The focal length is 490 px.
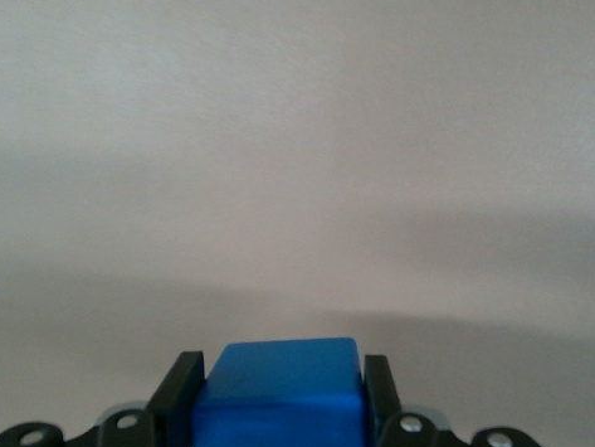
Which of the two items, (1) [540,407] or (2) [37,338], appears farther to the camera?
(2) [37,338]

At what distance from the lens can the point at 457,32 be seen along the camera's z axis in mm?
231

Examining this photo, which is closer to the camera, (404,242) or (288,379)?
(288,379)

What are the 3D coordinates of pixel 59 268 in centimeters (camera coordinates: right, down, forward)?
(-13.5, 2.5, 28.2)

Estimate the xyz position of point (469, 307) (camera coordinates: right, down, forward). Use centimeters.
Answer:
(9.0, 4.4, 25.3)

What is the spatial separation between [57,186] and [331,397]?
209 millimetres

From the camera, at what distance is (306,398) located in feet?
0.451

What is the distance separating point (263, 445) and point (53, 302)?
19.9 cm

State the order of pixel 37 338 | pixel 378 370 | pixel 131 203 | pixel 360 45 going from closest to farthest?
1. pixel 378 370
2. pixel 360 45
3. pixel 131 203
4. pixel 37 338

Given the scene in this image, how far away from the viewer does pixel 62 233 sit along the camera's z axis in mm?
278

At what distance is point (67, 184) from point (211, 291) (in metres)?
0.100

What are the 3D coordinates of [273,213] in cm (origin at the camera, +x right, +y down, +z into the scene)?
(-1.2, -0.6, 25.9)

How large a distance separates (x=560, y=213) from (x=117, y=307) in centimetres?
24.3

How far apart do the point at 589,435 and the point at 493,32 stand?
0.709ft

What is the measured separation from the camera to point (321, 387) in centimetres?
14.4

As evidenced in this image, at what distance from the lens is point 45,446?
11.0cm

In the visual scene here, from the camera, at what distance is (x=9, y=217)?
0.922 ft

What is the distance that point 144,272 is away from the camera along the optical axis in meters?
0.275

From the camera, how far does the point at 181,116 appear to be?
0.257 m

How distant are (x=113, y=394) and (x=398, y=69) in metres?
0.241

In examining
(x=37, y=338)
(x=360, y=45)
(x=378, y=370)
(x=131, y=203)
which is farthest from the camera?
(x=37, y=338)

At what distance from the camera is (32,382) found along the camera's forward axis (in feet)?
0.973
